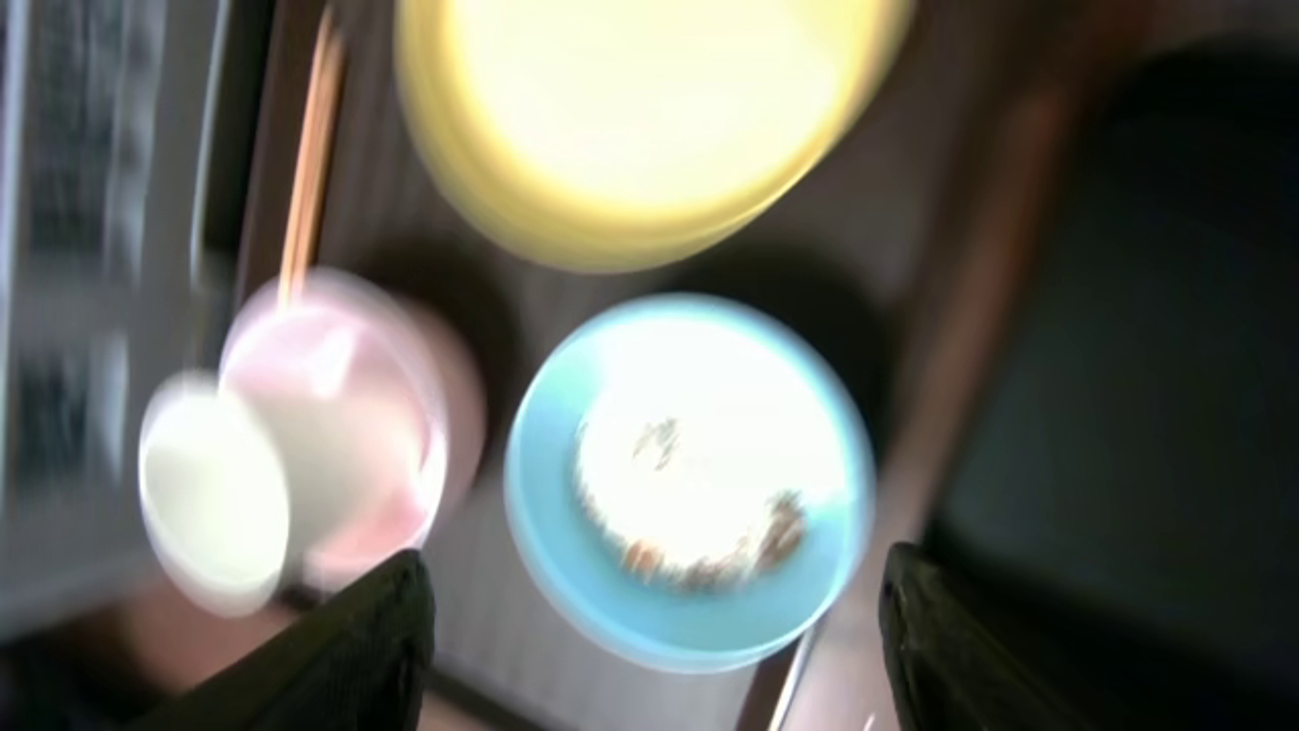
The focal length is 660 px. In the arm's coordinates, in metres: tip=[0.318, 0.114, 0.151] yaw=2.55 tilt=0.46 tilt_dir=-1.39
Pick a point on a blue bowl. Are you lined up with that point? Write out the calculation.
Blue bowl: pixel (682, 342)
Spot straight below the gripper: (787, 416)
Offset right in the image ≈ -0.039 m
Offset up in the image ≈ 0.027 m
Image right, in the arm's axes = (cos(yaw), sin(yaw)) = (cos(2.55), sin(2.55)) = (-0.830, 0.558)
Image up, in the arm's axes = (-sin(yaw), cos(yaw)) = (-0.558, -0.830)
Move = offset right × image right + offset up × image up = -0.039 × (-0.830, 0.558) + 0.027 × (-0.558, -0.830) = (0.017, -0.044) m
Goal = tip + move = (0.318, 0.114) + (0.017, -0.044) = (0.335, 0.070) m
Distance to move = √(0.017² + (-0.044)²) = 0.047 m
Lined up (within 0.02 m)? 0.047 ≥ 0.02, so no
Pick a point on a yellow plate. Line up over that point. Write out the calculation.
Yellow plate: pixel (620, 120)
Spot straight below the gripper: (787, 416)
Offset right in the image ≈ -0.066 m
Offset up in the image ≈ 0.111 m
Image right, in the arm's axes = (cos(yaw), sin(yaw)) = (cos(2.55), sin(2.55)) = (-0.830, 0.558)
Image up, in the arm's axes = (-sin(yaw), cos(yaw)) = (-0.558, -0.830)
Move = offset right × image right + offset up × image up = -0.066 × (-0.830, 0.558) + 0.111 × (-0.558, -0.830) = (-0.007, -0.129) m
Goal = tip + move = (0.318, 0.114) + (-0.007, -0.129) = (0.311, -0.015) m
Distance to move = √((-0.007)² + (-0.129)²) = 0.129 m
Lined up before moving (within 0.02 m)? 0.129 ≥ 0.02, so no
